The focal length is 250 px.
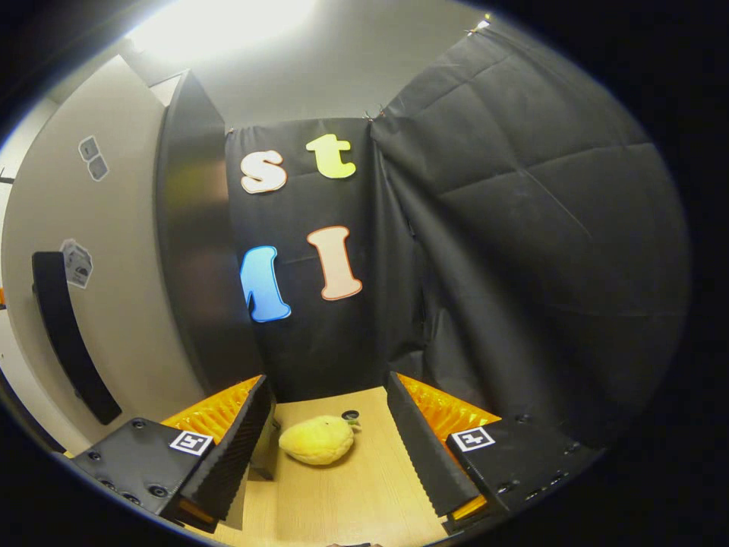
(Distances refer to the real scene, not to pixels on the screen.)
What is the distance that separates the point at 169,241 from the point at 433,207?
76.2cm

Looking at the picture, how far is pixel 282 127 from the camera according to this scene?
0.897 meters

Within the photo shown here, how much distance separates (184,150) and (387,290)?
0.860 m

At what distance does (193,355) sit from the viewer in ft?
0.834

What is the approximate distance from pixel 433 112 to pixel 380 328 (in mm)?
963

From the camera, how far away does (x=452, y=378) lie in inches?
29.90

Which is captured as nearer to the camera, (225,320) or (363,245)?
(225,320)

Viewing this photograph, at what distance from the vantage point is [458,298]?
2.383 feet

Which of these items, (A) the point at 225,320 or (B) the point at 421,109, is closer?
(A) the point at 225,320

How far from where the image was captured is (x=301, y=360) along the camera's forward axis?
0.835 metres

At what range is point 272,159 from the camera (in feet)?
2.822

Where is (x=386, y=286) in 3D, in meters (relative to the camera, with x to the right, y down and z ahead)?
(0.089, 0.061, 0.978)

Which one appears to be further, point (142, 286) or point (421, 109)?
point (421, 109)

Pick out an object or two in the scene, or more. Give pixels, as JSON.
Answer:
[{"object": "counter", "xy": [341, 494]}]

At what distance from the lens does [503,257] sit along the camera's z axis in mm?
557

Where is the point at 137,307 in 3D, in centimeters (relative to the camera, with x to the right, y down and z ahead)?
(-25.5, 4.3, 18.2)

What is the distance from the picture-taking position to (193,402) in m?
0.232

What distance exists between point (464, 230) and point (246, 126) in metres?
1.042
